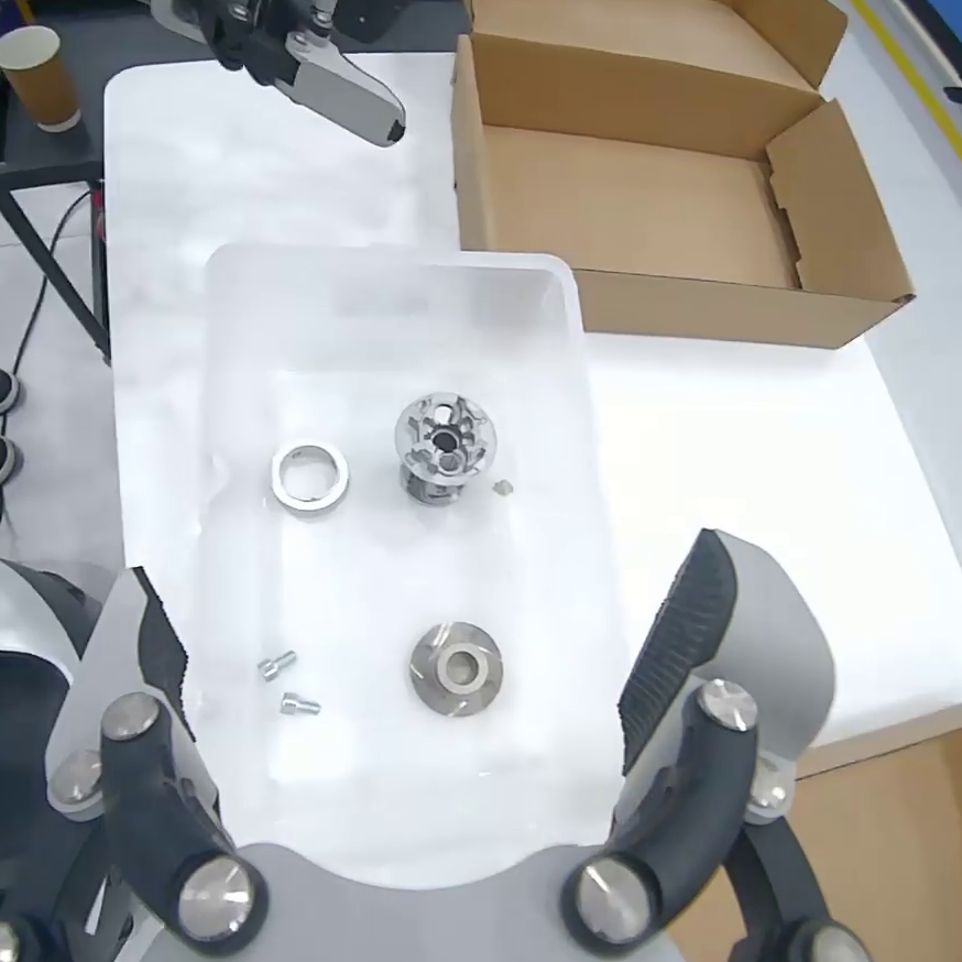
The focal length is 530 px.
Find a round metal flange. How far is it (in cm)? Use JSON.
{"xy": [457, 665], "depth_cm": 31.5}
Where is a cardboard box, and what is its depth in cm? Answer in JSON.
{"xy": [643, 120], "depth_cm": 44.9}
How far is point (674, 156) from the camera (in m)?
0.466
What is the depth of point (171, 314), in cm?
35.7
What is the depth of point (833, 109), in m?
0.418
